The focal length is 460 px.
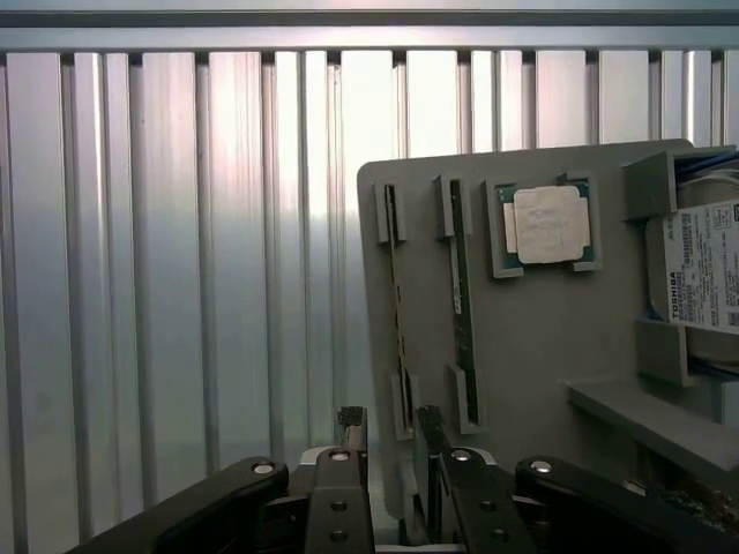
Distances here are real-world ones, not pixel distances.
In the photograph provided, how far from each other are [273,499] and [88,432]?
0.788ft

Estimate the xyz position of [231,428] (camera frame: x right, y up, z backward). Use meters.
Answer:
(-0.084, -0.089, -0.277)

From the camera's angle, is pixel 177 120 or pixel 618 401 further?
pixel 177 120

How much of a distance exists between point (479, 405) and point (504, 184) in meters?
0.126

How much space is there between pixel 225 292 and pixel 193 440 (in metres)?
0.093

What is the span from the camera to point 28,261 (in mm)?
273

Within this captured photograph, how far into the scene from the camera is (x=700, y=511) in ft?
0.744

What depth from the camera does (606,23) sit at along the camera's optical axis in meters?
0.283

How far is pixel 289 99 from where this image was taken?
0.904 feet

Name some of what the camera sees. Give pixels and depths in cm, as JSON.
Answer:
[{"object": "grey holder tray", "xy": [543, 347], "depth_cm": 27.3}]

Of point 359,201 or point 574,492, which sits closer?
point 574,492

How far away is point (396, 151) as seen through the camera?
0.277 m

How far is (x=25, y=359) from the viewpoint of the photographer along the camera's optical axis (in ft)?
0.898

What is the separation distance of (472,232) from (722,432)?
0.150m

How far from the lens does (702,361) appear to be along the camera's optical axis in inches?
9.15

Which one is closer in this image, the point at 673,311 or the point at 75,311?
the point at 673,311

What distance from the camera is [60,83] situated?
0.895ft

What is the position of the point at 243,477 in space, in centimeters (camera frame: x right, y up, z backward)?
(-2.6, -4.1, -9.6)
